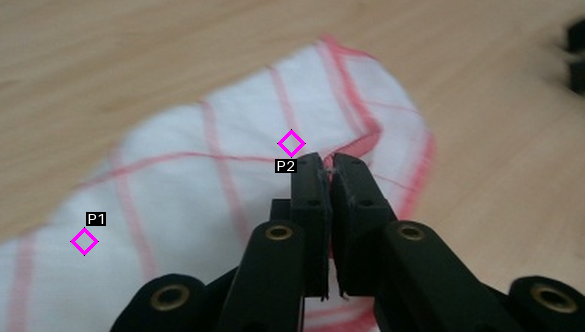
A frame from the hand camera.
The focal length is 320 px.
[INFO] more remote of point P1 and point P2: Point P2
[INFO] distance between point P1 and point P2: 0.116 m
